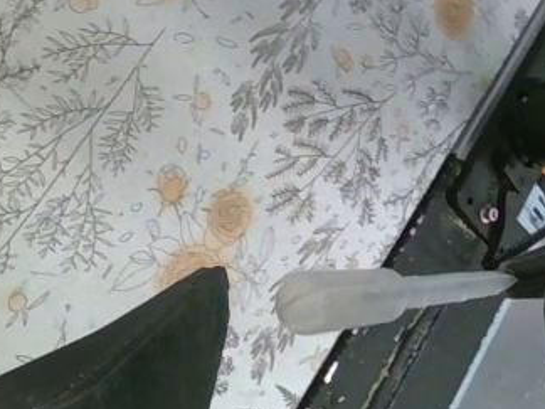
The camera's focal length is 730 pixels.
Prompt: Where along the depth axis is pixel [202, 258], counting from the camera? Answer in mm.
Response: 406mm

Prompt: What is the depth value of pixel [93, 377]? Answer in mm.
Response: 91mm

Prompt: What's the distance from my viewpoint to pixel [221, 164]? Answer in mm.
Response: 405mm

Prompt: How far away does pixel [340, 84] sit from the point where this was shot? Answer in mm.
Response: 444mm

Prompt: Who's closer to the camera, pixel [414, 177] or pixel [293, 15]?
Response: pixel [293, 15]

